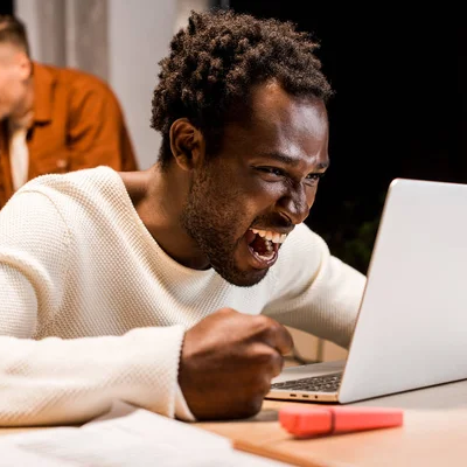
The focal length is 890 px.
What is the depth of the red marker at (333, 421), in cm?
86.1
